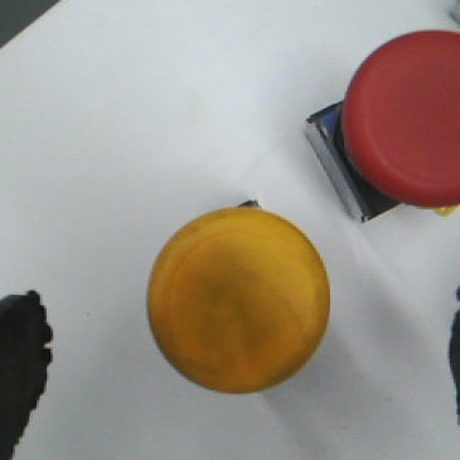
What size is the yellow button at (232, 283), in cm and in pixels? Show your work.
Actual span: about 3.8 cm
Endpoints: (209, 213), (267, 386)
Apparent span = sqrt((267 - 209)^2 + (386 - 213)^2) = 182 px
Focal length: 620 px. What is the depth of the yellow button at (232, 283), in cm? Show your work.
Depth = focal length * actual span / apparent span = 620 * 3.8 / 182 = 12.9 cm
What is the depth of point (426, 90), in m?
0.13
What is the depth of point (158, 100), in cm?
20.4
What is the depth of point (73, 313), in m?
0.20
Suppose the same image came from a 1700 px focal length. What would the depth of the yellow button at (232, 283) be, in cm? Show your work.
Depth = focal length * actual span / apparent span = 1700 * 3.8 / 182 = 35.5 cm
